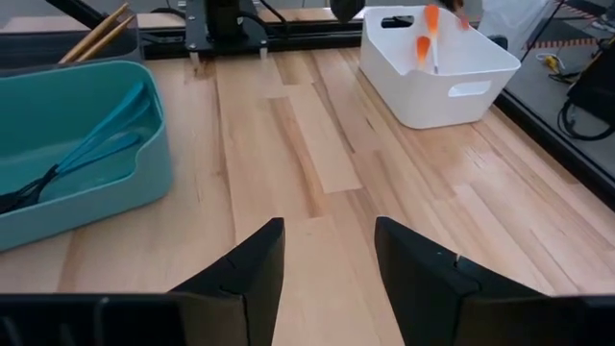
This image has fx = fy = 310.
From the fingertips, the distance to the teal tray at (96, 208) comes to 0.237 metres.
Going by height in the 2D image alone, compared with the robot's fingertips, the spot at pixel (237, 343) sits lower.
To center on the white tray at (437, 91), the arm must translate right.
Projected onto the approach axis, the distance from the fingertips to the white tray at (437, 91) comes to 0.271 metres.
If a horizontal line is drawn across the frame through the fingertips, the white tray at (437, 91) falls above it.
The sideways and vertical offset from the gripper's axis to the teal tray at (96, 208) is 0.185 metres to the left and 0.061 metres down.
